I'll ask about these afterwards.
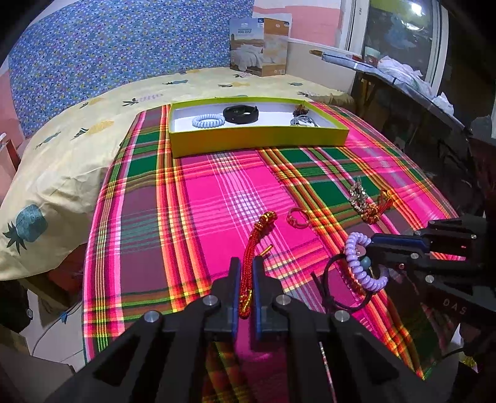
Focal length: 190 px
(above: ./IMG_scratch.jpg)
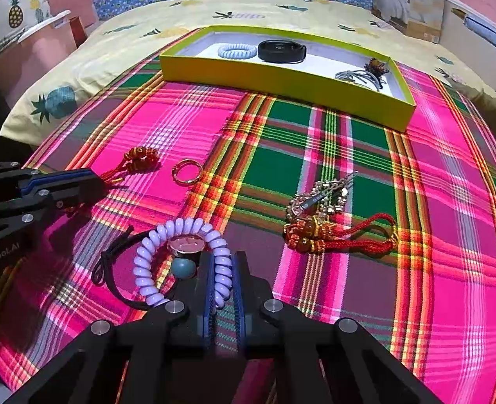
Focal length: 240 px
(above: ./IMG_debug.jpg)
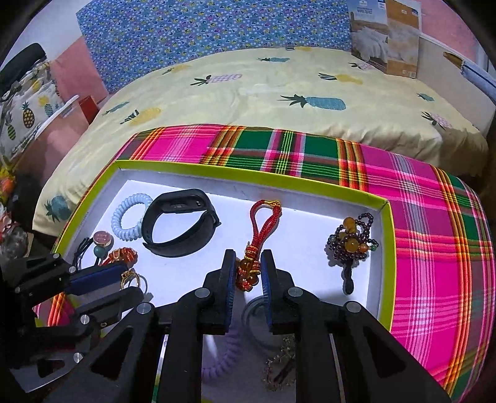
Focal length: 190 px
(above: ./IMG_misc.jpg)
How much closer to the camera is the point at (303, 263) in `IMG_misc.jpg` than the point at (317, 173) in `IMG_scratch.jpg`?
94 millimeters.
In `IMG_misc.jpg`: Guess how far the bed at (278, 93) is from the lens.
460 millimeters.
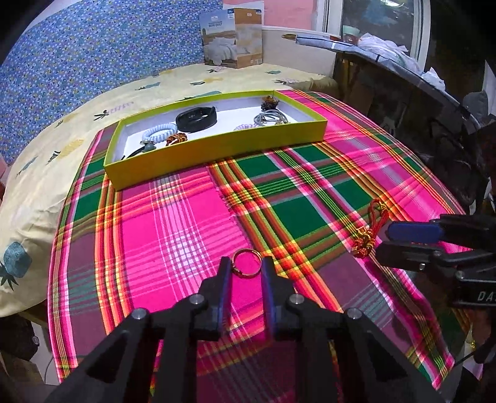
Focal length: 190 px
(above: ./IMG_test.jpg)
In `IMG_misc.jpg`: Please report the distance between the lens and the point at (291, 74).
566 millimeters.
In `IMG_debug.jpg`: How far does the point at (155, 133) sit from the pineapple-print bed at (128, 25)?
998 millimeters.
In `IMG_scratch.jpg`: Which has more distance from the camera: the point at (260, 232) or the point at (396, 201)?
The point at (396, 201).
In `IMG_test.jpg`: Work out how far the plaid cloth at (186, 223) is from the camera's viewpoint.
149 millimeters.
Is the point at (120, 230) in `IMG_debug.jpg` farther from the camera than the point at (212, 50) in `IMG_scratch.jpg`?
No.
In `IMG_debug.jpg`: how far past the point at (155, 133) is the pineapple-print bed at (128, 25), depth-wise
556 millimeters.
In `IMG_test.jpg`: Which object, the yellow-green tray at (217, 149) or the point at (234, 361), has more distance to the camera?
The yellow-green tray at (217, 149).
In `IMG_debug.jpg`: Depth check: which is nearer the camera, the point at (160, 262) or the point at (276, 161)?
The point at (160, 262).
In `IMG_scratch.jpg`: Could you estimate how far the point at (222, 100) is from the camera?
313 millimeters.
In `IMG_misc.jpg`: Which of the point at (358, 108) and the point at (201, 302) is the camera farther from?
The point at (358, 108).
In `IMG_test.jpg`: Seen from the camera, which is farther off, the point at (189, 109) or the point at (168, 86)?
The point at (168, 86).
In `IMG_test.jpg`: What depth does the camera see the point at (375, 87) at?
816 millimeters.
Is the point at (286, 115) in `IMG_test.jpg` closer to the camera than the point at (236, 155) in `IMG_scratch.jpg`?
No.
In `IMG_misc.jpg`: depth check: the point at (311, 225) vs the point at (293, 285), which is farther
The point at (311, 225).
